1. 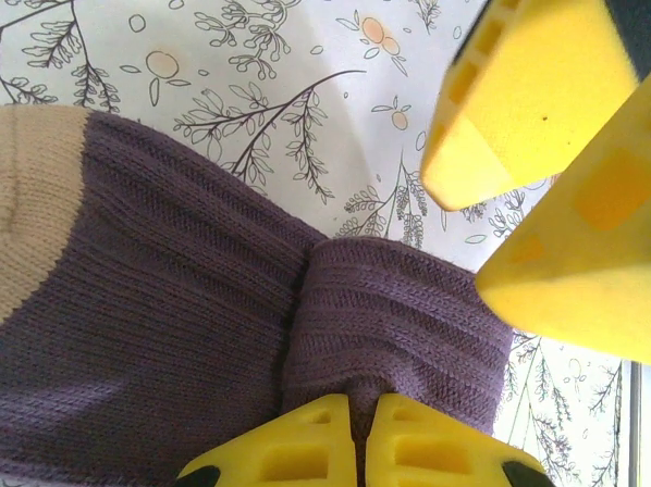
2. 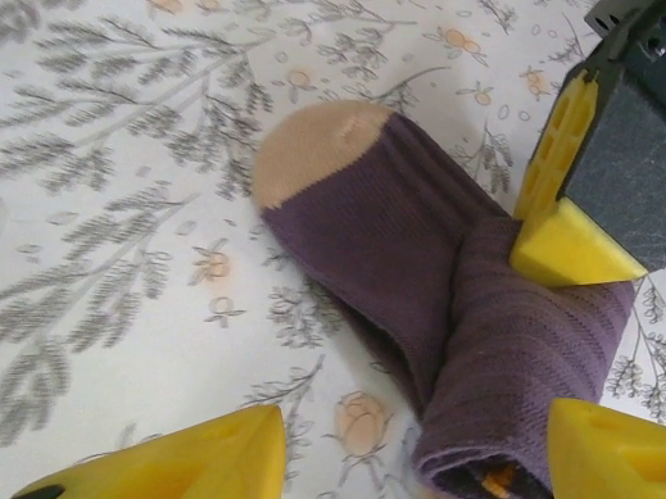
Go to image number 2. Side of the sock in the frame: right.
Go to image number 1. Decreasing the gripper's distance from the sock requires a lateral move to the left.
